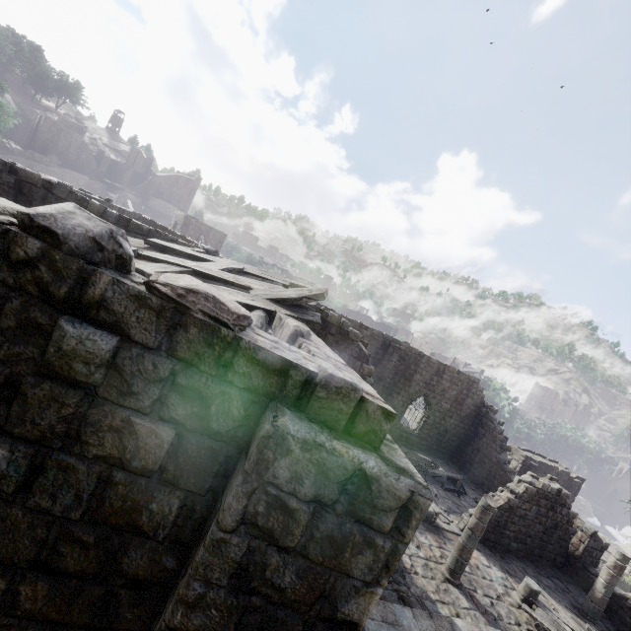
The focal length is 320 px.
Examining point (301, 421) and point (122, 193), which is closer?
point (301, 421)

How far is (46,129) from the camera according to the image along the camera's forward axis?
57656 millimetres

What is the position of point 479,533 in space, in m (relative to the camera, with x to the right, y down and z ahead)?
(5.97, 7.94, 11.47)

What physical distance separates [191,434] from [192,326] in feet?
2.47

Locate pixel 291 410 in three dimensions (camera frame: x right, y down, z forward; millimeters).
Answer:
(-169, 664, 2201)

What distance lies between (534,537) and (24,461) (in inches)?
835

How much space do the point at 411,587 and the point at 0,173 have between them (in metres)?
18.6

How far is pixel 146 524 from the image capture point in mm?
2207

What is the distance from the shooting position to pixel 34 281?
6.10ft

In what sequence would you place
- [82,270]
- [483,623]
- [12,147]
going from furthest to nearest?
[12,147]
[483,623]
[82,270]

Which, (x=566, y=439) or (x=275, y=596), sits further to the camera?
(x=566, y=439)

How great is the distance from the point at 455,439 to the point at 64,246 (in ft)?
94.2

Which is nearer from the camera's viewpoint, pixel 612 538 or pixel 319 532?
pixel 319 532

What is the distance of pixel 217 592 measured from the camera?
77.9 inches

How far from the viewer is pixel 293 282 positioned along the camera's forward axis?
421 inches

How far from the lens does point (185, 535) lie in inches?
89.6

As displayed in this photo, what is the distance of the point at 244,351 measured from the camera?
215 cm

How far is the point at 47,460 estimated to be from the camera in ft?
6.66

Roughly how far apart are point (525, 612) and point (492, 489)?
1175 cm

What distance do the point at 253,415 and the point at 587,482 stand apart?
109262 millimetres

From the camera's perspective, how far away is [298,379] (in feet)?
7.40

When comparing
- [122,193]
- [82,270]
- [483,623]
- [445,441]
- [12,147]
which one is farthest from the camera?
[122,193]

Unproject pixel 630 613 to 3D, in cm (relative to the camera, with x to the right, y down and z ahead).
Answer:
(1367, 1294, 1369)
